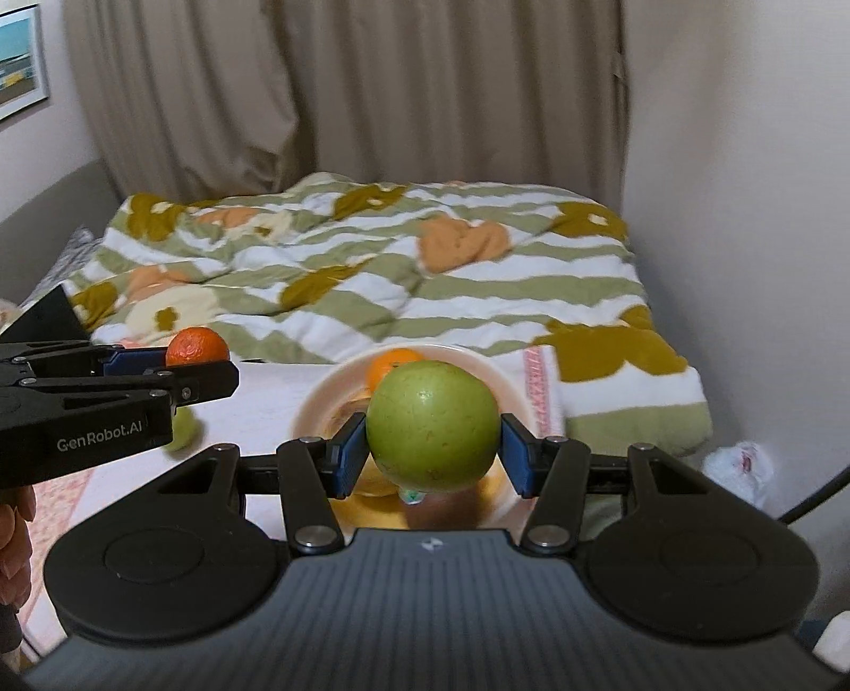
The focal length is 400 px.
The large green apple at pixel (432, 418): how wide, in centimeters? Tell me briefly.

About 4.2 cm.

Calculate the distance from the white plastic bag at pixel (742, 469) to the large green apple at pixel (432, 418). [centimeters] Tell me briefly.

Best guess: 67.5 cm.

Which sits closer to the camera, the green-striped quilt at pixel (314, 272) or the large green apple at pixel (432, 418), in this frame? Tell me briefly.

The large green apple, I think.

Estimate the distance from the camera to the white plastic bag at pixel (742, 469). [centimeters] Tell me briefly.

Close to 48.3 cm.

